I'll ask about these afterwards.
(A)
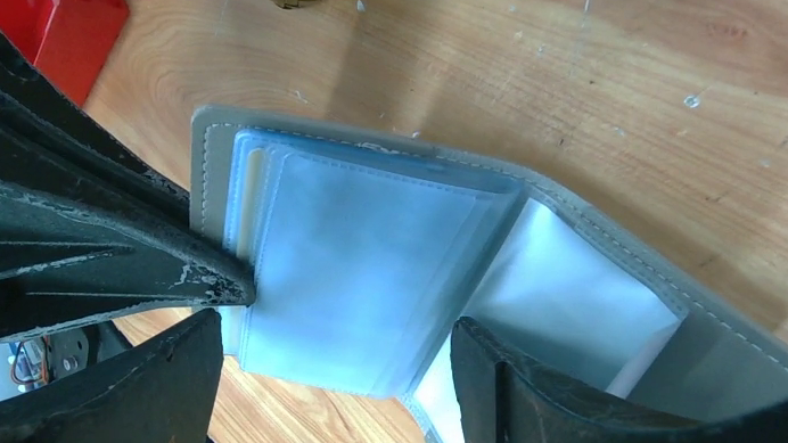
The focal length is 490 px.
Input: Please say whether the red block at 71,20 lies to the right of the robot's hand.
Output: no
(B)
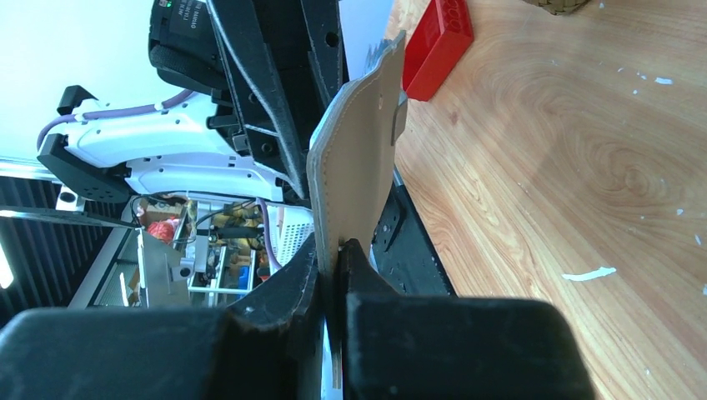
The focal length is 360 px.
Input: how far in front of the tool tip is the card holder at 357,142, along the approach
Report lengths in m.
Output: 0.015
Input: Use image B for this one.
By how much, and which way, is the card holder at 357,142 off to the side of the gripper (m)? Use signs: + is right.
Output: 0.009
